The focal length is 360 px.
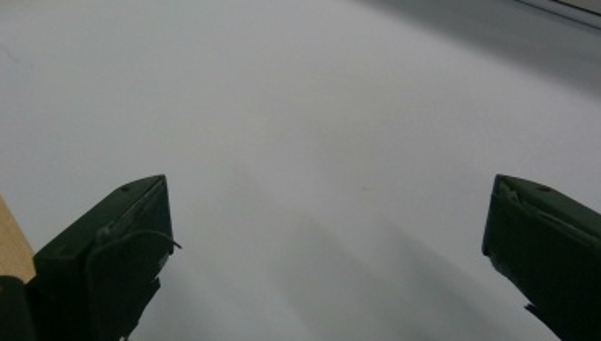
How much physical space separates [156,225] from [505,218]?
0.266 ft

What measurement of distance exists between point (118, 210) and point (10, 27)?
25.0 cm

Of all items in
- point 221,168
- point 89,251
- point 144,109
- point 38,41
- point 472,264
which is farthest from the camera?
point 38,41

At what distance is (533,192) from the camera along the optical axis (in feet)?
0.254

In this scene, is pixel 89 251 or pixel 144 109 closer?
pixel 89 251

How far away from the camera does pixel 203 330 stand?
12.7cm

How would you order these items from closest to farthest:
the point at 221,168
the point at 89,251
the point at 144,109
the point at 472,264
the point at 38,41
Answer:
the point at 89,251
the point at 472,264
the point at 221,168
the point at 144,109
the point at 38,41

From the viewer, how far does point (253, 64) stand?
191 mm

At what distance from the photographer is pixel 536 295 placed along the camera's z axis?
0.076m

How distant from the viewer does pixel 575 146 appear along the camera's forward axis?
0.476ft

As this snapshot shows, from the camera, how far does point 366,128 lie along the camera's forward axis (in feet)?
0.530

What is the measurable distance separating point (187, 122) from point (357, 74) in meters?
0.088

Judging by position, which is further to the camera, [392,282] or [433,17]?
[433,17]

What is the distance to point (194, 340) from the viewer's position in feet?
0.413

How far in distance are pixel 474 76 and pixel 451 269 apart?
0.309 feet

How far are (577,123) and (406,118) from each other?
69 mm

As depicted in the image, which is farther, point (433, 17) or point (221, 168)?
point (433, 17)

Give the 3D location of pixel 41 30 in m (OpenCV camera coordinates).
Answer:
(-0.170, -0.092, 0.230)

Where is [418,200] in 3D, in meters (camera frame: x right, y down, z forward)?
(0.047, 0.012, 0.142)

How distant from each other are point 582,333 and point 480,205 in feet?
0.250

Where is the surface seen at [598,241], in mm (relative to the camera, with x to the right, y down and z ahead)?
(52, 12, 62)

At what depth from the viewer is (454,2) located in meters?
0.195

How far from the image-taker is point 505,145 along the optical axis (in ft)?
0.490
